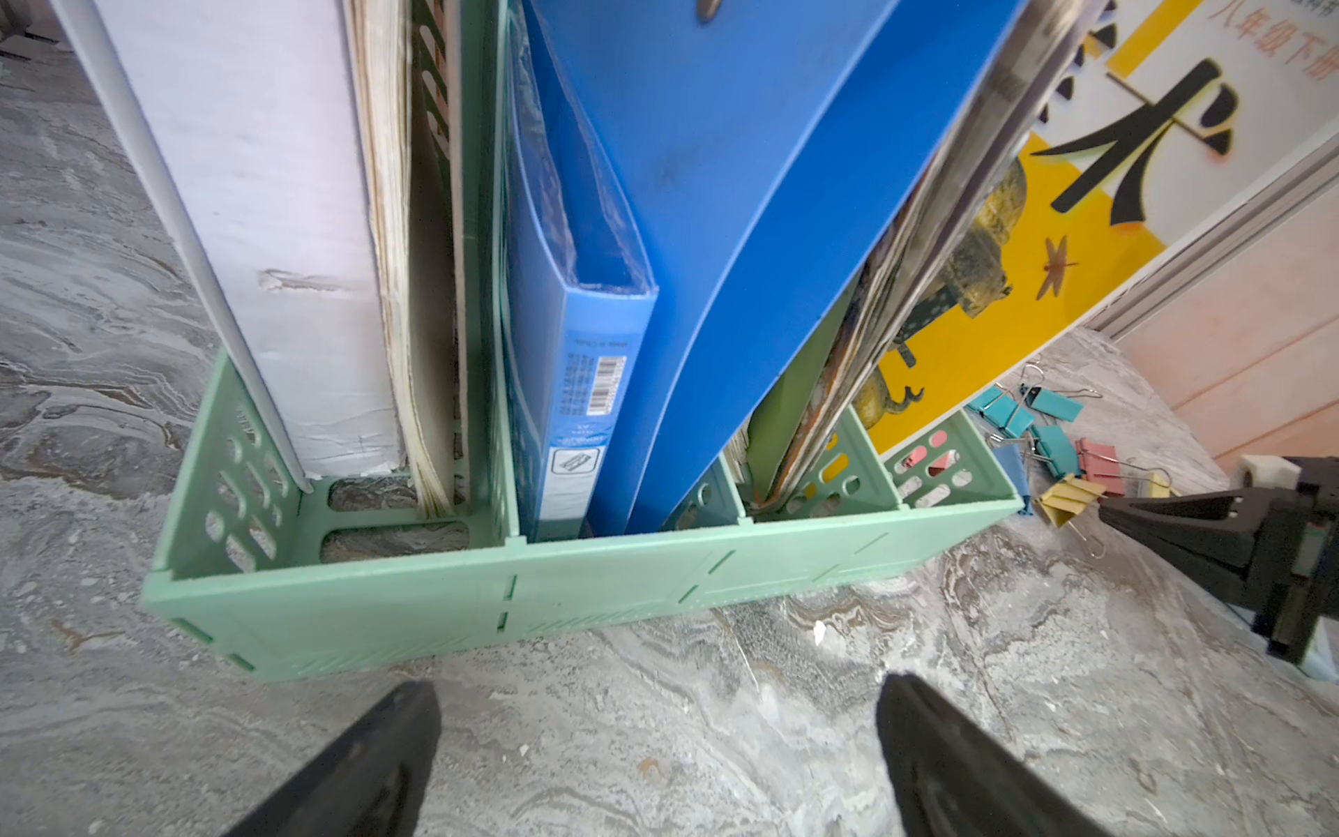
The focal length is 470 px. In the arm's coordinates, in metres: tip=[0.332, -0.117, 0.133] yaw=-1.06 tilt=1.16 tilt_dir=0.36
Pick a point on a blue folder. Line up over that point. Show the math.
Blue folder: pixel (774, 117)
Spot straight below the gripper: (561, 760)
Offset right in the image ≈ -0.007 m, after correcting for the viewing angle (in raw pixels, the point is right of the landing spot)
Offset up in the image ≈ 0.061 m
Image right, in the arm's axes = (cos(yaw), sin(yaw)) = (cos(-1.06), sin(-1.06)) = (0.489, -0.872)
Image up, in the arm's axes = (-sin(yaw), cos(yaw)) = (0.872, 0.489)
Move = offset right × image right + offset up × image up = -0.007 × (0.489, -0.872) + 0.061 × (0.872, 0.489) = (0.050, 0.036) m
Goal = tip + move = (0.332, -0.117) + (0.050, 0.036) = (0.382, -0.081) m
Length of the move = √(0.050² + 0.036²) = 0.062 m
Lined up already (within 0.02 m)? 0.062 ≥ 0.02, so no
